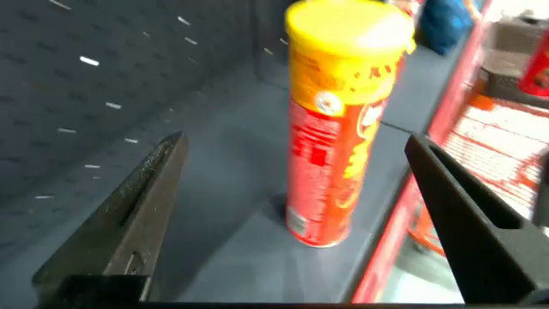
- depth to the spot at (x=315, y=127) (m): 0.178
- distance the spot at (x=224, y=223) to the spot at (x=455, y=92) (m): 0.457
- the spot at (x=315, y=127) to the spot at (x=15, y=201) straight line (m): 0.286
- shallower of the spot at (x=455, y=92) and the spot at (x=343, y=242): spot at (x=343, y=242)
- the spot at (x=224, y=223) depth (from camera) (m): 0.293
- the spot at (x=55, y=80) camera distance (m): 0.251
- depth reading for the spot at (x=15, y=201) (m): 0.259
